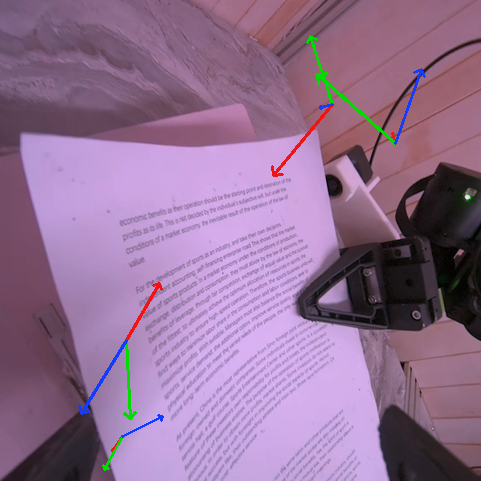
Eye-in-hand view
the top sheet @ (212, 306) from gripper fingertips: 8.5 cm
